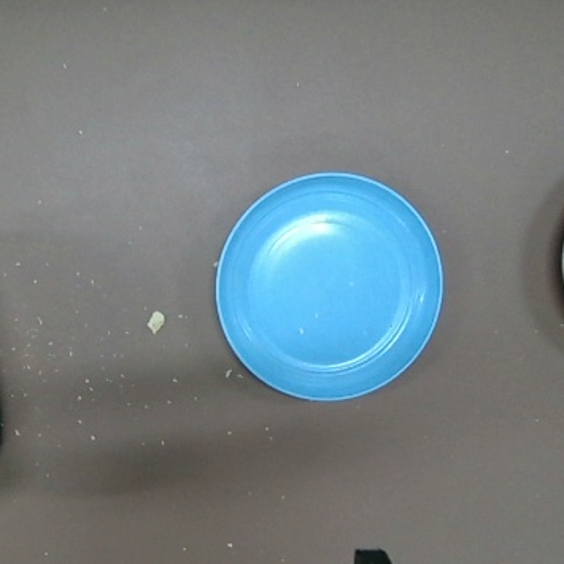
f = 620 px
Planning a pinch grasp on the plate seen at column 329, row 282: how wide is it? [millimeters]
Maybe 197 mm.
